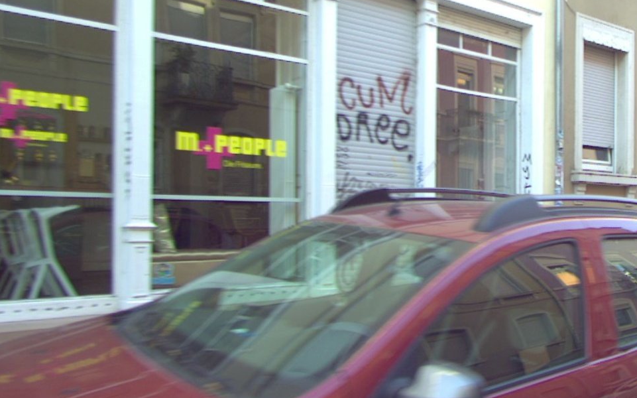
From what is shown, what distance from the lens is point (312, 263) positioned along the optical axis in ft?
7.81

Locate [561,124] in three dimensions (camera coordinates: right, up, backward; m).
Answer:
(2.94, 0.88, -7.66)

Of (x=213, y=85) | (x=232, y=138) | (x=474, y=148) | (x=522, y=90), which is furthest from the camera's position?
(x=213, y=85)

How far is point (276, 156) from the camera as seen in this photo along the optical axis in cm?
666

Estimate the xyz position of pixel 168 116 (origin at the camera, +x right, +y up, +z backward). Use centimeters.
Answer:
(-300, 162, -1431)

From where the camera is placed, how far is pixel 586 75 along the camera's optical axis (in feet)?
27.6

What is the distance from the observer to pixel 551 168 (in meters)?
7.80

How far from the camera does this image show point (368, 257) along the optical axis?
226 centimetres

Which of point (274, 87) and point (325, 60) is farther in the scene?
point (274, 87)

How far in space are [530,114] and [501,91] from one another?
2.09ft

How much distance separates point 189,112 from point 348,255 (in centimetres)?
1308

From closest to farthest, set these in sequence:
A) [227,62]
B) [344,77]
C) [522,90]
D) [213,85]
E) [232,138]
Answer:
[232,138] → [344,77] → [522,90] → [227,62] → [213,85]

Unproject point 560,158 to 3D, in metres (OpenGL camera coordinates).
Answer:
(2.94, 0.49, -7.68)

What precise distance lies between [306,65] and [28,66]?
4844 mm

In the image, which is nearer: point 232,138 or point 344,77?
point 232,138

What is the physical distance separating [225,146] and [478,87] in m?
4.21

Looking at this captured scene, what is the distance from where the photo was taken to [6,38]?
9.46 metres

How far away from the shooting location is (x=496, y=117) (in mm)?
8209

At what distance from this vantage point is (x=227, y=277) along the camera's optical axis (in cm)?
268

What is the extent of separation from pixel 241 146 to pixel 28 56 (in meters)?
4.95

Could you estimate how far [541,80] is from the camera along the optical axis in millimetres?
7729

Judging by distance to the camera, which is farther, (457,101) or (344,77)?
(457,101)

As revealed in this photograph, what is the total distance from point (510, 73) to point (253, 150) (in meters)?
3.74
